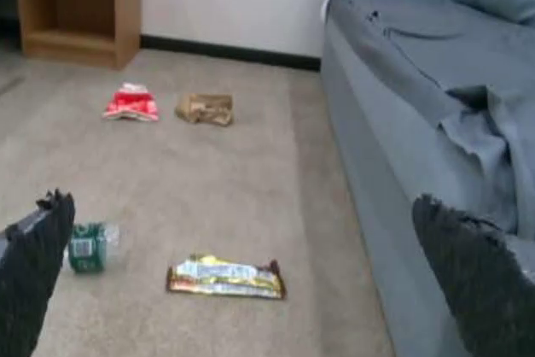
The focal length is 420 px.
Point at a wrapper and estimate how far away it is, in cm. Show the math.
Location: (224, 277)
Opposite edges: (168, 272), (282, 280)
Span in pixels = sqrt((282 - 168)^2 + (280 - 272)^2) = 114 px
Actual span ≈ 21.0 cm
Depth = focal length * actual span / span in pixels = 420 * 21.0 / 114 = 77.4 cm
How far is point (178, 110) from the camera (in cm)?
132.1
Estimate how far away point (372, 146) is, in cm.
81.9
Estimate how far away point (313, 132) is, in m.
1.33
